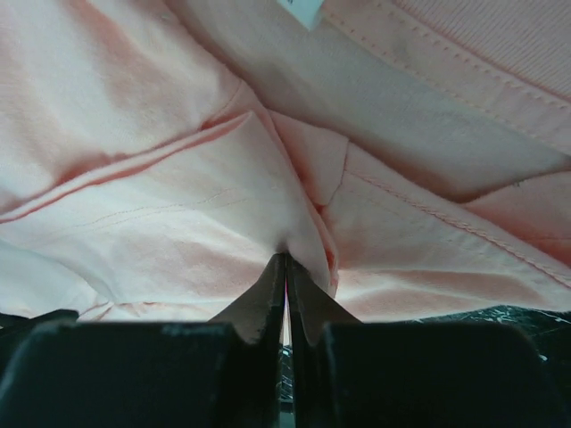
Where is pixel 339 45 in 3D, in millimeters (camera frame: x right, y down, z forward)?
(12, -41, 84)

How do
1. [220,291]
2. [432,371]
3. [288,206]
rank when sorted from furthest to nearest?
[220,291] > [288,206] > [432,371]

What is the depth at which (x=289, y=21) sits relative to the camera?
8.3cm

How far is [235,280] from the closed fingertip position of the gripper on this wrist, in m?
0.031

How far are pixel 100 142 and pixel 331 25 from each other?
3.59 inches

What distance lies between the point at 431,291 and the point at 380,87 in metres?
0.077

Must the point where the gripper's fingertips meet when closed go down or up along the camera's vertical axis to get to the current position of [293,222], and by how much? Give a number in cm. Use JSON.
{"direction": "up", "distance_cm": 1.8}

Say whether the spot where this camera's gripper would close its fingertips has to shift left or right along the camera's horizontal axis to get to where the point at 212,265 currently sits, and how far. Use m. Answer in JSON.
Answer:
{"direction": "left", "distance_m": 0.035}

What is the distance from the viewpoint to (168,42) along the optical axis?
0.091 metres

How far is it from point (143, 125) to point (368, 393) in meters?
0.107

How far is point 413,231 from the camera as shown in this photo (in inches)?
4.16

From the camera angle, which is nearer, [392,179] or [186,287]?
[392,179]

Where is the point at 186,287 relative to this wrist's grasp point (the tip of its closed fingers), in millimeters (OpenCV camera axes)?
(-52, 17, 34)

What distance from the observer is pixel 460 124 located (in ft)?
0.287

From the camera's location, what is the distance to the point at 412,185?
0.099m

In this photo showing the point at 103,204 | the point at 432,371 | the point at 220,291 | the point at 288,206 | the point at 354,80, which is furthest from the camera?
the point at 220,291

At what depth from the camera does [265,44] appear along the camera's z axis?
9.0 cm

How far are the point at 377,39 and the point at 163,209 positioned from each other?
0.103 metres

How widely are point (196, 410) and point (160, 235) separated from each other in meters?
0.145

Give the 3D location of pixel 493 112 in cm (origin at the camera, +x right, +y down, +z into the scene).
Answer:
(4.9, -2.5, 8.3)

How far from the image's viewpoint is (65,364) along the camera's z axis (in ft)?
0.105

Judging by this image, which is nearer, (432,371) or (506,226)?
(432,371)

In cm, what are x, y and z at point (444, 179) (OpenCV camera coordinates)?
(4.5, -1.1, 10.2)

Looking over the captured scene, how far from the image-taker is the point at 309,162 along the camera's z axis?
10.5 centimetres

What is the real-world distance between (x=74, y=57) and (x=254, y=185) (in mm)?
65

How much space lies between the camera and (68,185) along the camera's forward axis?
147 mm

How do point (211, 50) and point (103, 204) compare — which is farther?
point (103, 204)
